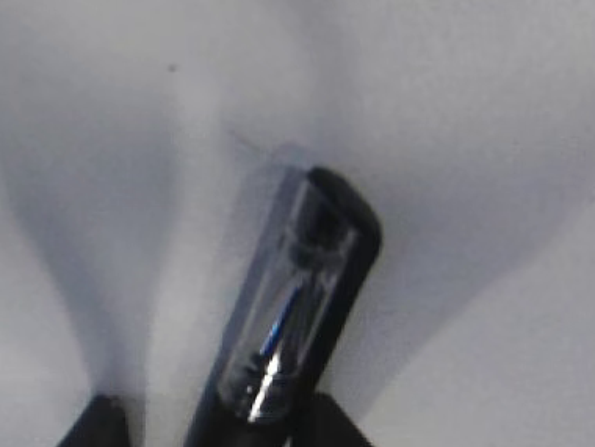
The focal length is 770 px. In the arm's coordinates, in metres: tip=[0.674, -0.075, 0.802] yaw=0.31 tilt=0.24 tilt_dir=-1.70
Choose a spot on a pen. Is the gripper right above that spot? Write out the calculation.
Pen: pixel (263, 381)
Going straight down, the gripper lands at: (205, 419)
Error right in the image ≈ 0.008 m
Error up in the image ≈ 0.013 m
Image right, in the arm's axes = (cos(yaw), sin(yaw)) = (cos(0.31), sin(0.31)) = (0.952, 0.305)
Image up, in the arm's axes = (-sin(yaw), cos(yaw)) = (-0.305, 0.952)
Move = error right × image right + error up × image up = 0.008 × (0.952, 0.305) + 0.013 × (-0.305, 0.952) = (0.004, 0.015) m
Target = tip + move = (0.674, -0.075) + (0.004, 0.015) = (0.678, -0.060) m
Distance to move = √(0.004² + 0.015²) = 0.016 m
Lined up (within 0.02 m)? 0.016 < 0.02, so yes
